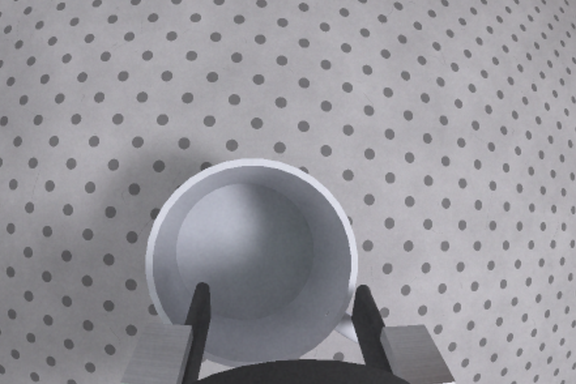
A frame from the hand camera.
pre-approach fingertip alignment for the point at x=188, y=67 (mm; count right and up as positive) = (-58, 101)
the point at x=549, y=182 in-plane fingertip correction (mm; count right and up as positive) = (232, 28)
the mug lateral side relative to the gripper = left
the point at x=404, y=288 left-right relation to gripper = right
the mug depth along approach from the jaw tips (mm) = 64
